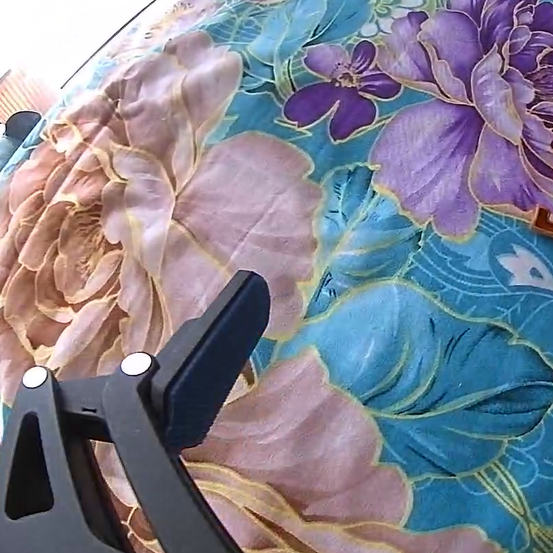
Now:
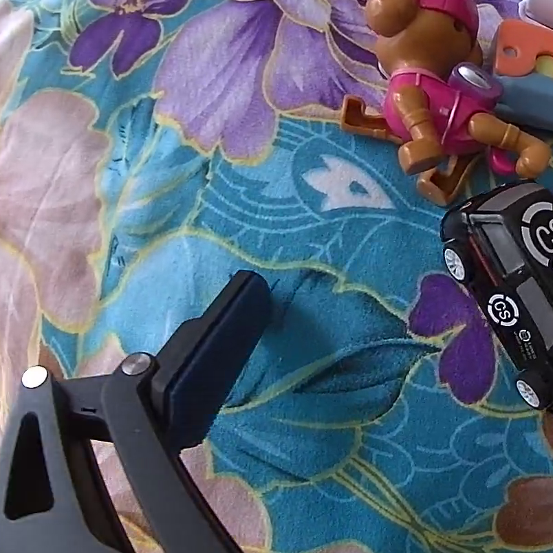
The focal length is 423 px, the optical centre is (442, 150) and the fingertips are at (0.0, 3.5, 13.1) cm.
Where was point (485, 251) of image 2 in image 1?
out of view
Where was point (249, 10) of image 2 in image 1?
[455, 112]
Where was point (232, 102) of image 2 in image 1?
[442, 188]
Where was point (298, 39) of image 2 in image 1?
[497, 147]
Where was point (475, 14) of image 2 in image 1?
out of view
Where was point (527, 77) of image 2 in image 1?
out of view
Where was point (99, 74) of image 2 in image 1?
[315, 134]
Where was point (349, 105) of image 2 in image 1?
[539, 213]
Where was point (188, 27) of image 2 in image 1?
[401, 115]
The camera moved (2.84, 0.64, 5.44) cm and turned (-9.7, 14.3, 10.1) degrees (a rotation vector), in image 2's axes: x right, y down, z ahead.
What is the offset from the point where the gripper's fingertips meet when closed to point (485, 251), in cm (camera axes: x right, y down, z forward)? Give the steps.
In image 1: out of view, so can't triangulate
Estimated depth ≈ 10.7 cm
Right of the camera = (x - centre x) × depth / focal length = (485 - 442) × 10.7 / 423 = 1.1 cm
Down from the camera = (y - centre y) × depth / focal length = (251 - 150) × 10.7 / 423 = 2.6 cm
From the fingertips = (right, down, depth) - fingertips = (1.1, 2.6, 10.7) - (0.0, 3.5, 13.1) = (1.1, -0.9, -2.4) cm
Between the fingers? maybe
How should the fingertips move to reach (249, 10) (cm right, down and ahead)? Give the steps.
In image 1: (455, 112)
Lens distortion: too large to triangulate
Estimated depth ≈ 16.4 cm
Right of the camera ≈ -8.4 cm
Down from the camera ≈ -6.1 cm
From the fingertips = (right, down, depth) - fingertips = (-8.4, -6.1, 16.4) - (0.0, 3.5, 13.1) = (-8.4, -9.6, 3.3) cm
Between the fingers? no
